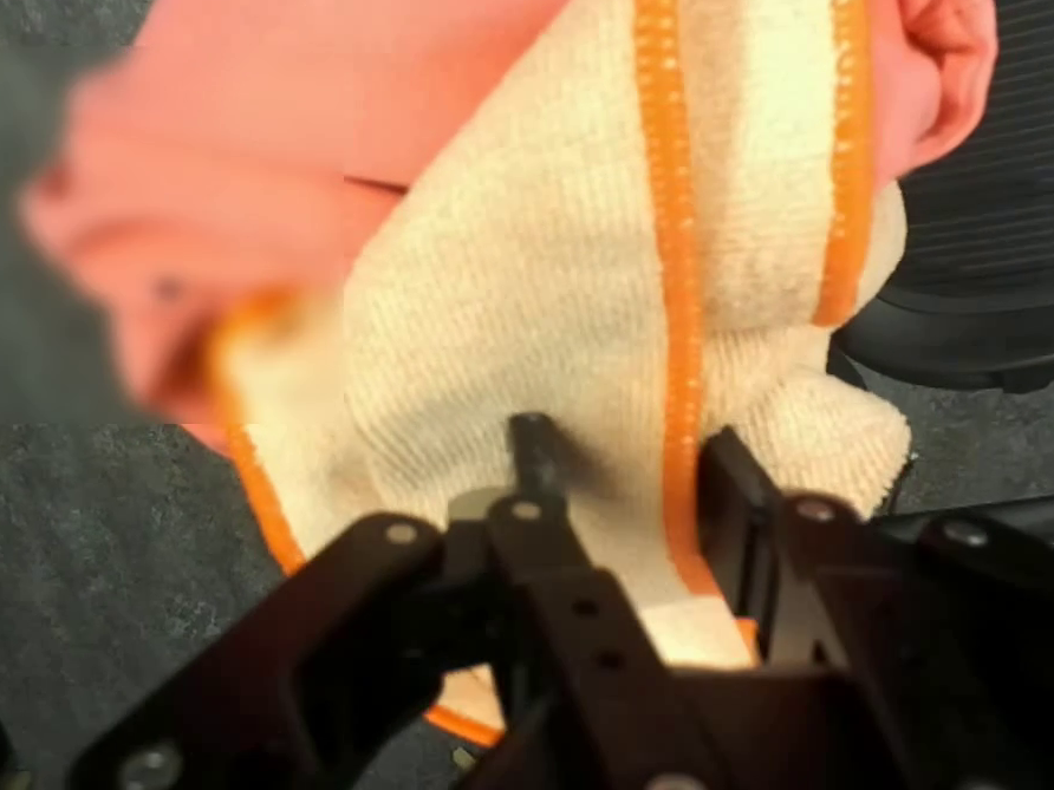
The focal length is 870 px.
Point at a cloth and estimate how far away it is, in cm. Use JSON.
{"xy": [639, 236], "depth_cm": 13.3}
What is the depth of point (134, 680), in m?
1.68
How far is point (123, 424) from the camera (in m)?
1.41
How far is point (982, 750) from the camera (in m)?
0.07
